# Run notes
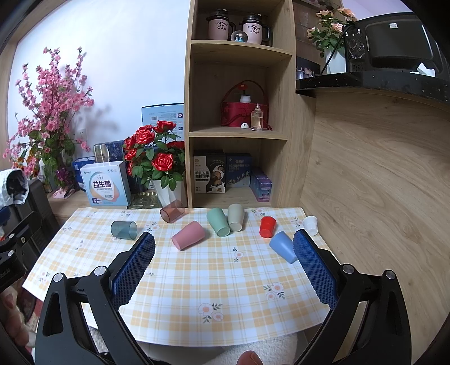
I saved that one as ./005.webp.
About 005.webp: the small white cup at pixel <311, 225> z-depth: 0.630m
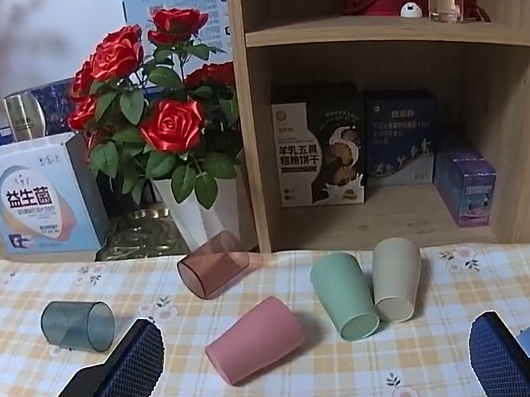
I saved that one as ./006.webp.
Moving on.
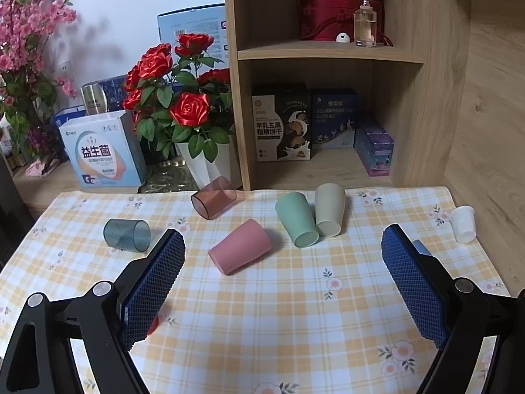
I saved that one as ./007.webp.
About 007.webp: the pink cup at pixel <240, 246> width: 0.069m
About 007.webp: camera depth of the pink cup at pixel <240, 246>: 0.465m
